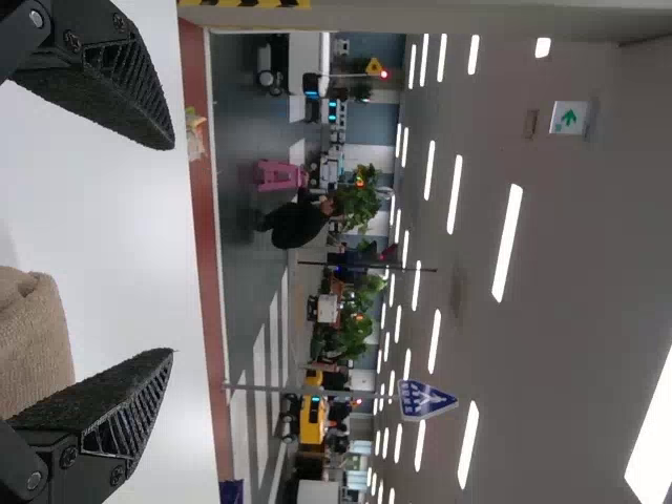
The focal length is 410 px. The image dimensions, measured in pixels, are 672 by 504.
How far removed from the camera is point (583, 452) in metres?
2.842

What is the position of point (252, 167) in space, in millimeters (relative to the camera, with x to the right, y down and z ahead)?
(-863, -841, 4308)

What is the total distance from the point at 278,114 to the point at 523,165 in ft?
10.448

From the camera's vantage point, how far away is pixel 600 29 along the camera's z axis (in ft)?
7.354

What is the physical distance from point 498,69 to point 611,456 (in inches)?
163.89

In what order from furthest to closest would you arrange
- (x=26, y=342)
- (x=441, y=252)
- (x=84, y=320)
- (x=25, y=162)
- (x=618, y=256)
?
1. (x=441, y=252)
2. (x=618, y=256)
3. (x=84, y=320)
4. (x=25, y=162)
5. (x=26, y=342)

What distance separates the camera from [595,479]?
106.15 inches

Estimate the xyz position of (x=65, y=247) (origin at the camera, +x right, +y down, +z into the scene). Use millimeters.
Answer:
(-229, -1, 347)

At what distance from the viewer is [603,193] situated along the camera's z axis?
273.9 centimetres

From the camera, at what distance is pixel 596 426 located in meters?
2.706

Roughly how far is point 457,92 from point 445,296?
3448mm

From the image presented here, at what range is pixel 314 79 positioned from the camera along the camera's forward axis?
13.946 ft

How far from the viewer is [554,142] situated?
342.6 cm

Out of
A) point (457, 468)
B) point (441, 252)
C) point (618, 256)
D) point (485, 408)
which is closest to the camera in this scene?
point (618, 256)

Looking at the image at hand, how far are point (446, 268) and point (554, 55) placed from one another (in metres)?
4.116

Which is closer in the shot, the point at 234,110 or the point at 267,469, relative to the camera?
the point at 234,110

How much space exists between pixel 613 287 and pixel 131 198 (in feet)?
9.636

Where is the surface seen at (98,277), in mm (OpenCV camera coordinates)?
(-229, 29, 395)

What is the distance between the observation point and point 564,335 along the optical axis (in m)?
3.154

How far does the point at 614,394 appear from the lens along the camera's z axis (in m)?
2.537

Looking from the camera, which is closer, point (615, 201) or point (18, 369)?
point (18, 369)

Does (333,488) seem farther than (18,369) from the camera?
Yes

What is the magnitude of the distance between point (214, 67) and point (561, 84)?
277.4 centimetres
